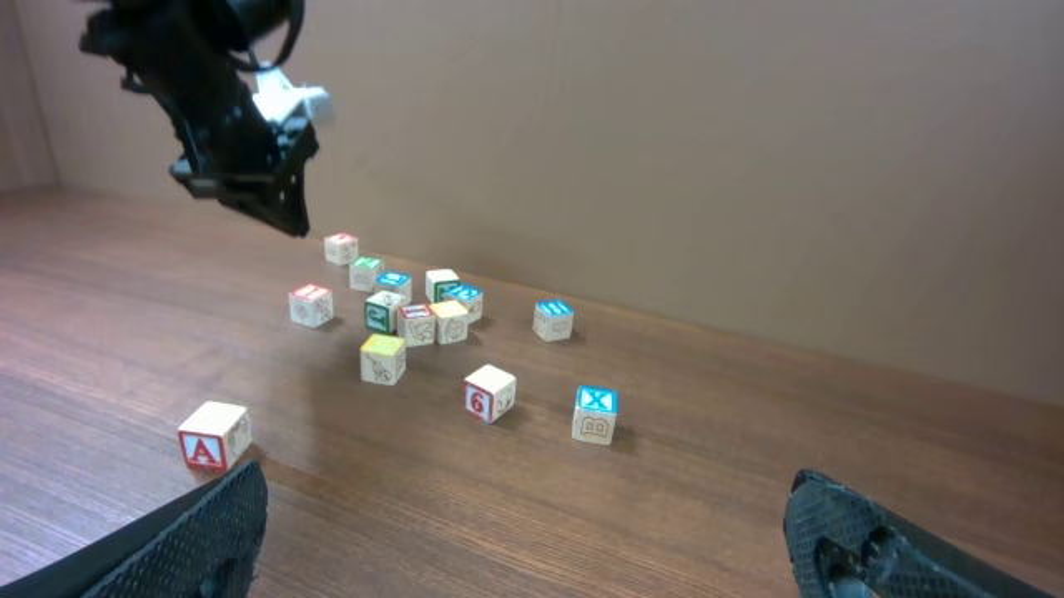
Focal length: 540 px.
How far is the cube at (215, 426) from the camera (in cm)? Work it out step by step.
Physical size ≈ 4.2 cm
Edges: (215, 402), (215, 469)
Size in pixels = 469 - 402 = 67 px
Depth = focal length × physical size / size in pixels = 540 × 4.2 / 67 = 33.9 cm
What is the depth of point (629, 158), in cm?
57.7
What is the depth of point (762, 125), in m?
0.53
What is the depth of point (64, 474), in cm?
32.9
